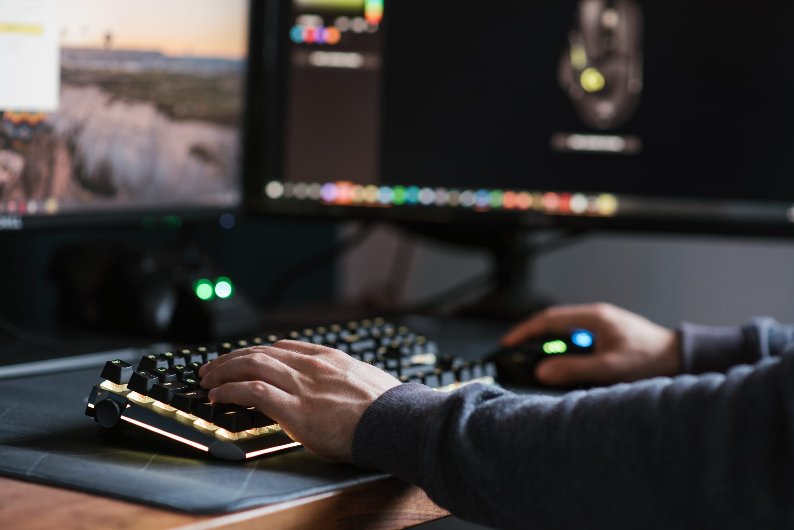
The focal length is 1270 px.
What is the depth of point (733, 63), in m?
1.664
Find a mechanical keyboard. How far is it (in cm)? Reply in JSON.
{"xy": [241, 426], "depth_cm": 107.7}
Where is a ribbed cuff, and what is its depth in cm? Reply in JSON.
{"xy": [396, 431], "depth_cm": 106.0}
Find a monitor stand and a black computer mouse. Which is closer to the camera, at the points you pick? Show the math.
Monitor stand: pixel (503, 267), depth: about 183.3 cm
Black computer mouse: pixel (539, 351), depth: about 145.0 cm
Depths: 145.0 < 183.3
Closer: black computer mouse
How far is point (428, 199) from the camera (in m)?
1.746
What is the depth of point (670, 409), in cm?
100.7
